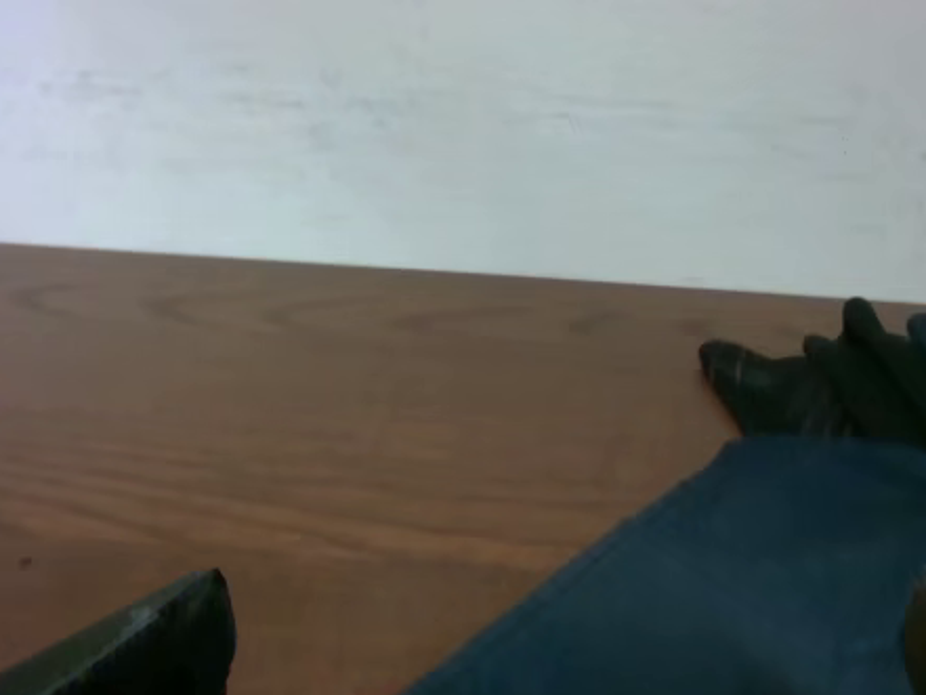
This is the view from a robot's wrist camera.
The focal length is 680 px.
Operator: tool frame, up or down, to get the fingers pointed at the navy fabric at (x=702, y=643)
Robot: down
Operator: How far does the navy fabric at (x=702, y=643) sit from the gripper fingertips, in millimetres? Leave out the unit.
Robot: 210
